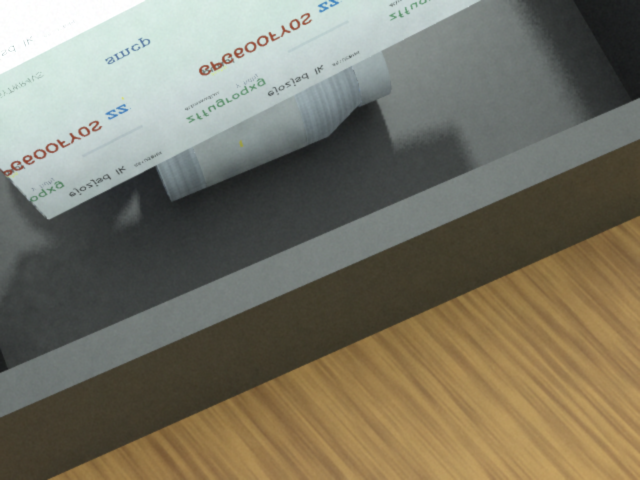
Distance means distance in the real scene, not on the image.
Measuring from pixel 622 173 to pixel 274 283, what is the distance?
0.127 metres

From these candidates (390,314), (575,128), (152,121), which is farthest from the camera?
(390,314)

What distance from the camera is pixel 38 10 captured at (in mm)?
319

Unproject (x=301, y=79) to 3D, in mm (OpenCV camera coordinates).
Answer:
(-6, -53, 364)

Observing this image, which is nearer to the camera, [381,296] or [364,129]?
[381,296]

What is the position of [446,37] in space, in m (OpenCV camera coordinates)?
(0.054, -0.087, 0.467)

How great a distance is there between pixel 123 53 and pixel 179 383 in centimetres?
11.0

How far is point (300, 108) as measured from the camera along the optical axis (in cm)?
41.6

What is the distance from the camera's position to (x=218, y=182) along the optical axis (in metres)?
0.430

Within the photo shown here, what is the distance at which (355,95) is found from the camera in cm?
42.9

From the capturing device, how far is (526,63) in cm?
46.4

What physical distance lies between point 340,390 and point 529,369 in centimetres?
7.5

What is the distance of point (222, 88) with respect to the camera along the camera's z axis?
352mm

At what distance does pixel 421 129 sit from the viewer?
454 mm

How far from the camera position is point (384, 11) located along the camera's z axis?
35.4 cm

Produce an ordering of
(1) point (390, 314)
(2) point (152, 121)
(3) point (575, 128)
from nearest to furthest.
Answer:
(3) point (575, 128)
(2) point (152, 121)
(1) point (390, 314)

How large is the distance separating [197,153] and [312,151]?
0.193 ft

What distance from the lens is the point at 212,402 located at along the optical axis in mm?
416

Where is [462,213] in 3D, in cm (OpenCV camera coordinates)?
(4.2, -0.8, 32.0)

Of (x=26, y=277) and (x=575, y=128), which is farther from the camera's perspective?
(x=26, y=277)

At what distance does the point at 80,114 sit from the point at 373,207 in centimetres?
14.6

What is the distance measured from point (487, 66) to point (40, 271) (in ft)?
0.668

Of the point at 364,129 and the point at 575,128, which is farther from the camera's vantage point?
the point at 364,129
